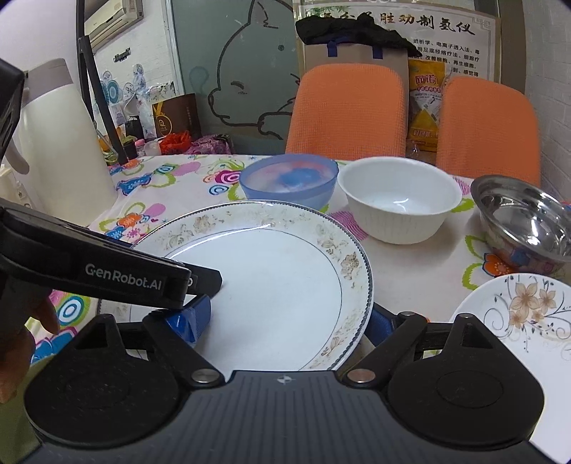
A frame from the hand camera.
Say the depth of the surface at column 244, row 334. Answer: roughly 13.8 cm
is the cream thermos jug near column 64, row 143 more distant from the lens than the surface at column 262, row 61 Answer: no
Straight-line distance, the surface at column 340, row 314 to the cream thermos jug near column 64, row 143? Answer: roughly 37.8 cm
